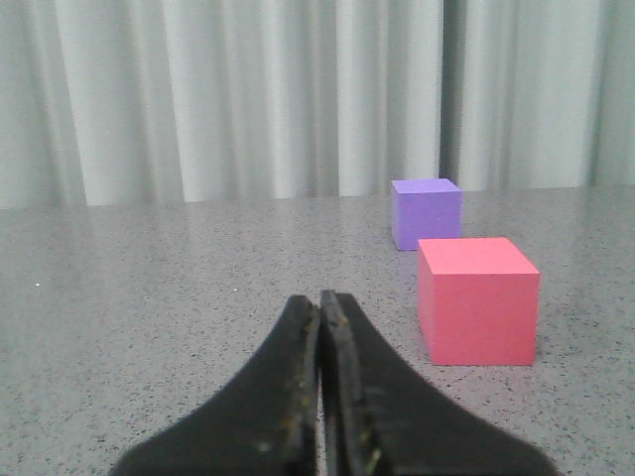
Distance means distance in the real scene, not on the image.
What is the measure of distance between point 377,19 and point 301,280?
41.4cm

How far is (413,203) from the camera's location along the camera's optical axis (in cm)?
47.3

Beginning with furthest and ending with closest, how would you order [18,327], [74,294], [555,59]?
[555,59]
[74,294]
[18,327]

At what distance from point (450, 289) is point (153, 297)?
0.251 meters

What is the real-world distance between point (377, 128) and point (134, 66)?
1.179ft

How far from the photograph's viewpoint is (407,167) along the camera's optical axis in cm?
72.0

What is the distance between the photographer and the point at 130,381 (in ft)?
0.971

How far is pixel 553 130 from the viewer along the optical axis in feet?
2.307

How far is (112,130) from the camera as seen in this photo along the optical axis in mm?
705

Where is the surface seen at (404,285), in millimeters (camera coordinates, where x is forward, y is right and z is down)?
(409, 72, 58)

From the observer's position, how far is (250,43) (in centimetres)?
67.9

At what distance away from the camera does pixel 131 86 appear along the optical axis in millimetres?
704

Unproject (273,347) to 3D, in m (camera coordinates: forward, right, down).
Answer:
(0.092, -0.008, 0.025)

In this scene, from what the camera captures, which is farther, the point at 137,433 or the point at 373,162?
the point at 373,162

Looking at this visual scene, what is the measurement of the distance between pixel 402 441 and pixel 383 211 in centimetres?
57.2

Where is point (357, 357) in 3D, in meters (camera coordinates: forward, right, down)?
(0.085, 0.007, 0.025)

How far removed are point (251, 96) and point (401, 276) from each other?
1.286ft

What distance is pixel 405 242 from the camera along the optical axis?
0.484 m

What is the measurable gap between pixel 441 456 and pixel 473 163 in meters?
0.691

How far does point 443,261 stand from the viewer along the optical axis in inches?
11.70

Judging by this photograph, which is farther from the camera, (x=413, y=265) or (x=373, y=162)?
(x=373, y=162)

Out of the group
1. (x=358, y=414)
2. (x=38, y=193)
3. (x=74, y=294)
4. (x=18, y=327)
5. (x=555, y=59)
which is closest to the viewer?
(x=358, y=414)

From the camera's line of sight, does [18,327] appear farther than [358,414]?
Yes
